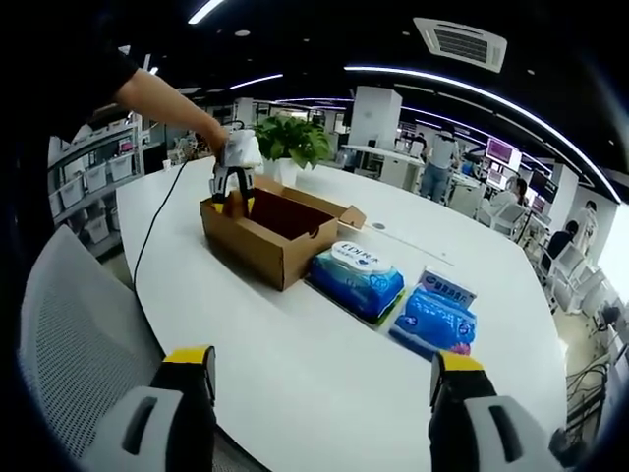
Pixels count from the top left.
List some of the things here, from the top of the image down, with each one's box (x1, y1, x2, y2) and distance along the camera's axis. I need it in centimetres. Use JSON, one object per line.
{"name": "green potted plant", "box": [256, 116, 331, 186], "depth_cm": 67.3}
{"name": "brown cardboard box", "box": [200, 176, 366, 290], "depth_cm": 49.0}
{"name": "white office chair", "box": [449, 184, 486, 218], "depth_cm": 244.5}
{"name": "blue wet wipes pack", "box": [307, 242, 404, 323], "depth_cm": 30.9}
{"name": "blue wet wipes pack", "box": [389, 286, 476, 359], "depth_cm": 25.9}

